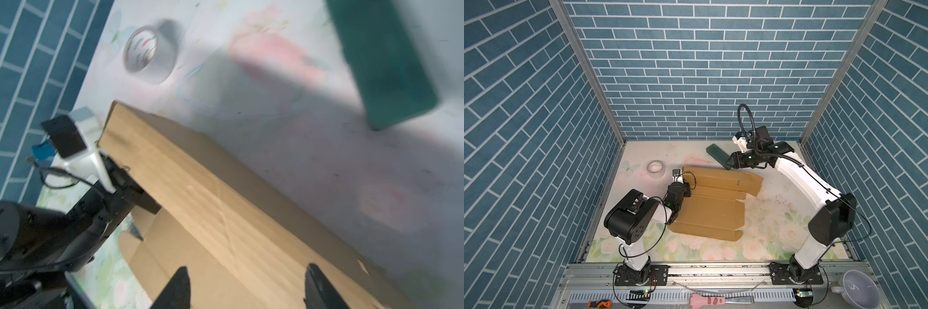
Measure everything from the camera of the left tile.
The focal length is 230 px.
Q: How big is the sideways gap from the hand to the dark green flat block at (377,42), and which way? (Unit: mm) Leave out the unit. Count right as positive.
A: 165
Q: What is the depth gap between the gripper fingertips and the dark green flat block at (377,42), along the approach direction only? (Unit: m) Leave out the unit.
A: 0.237
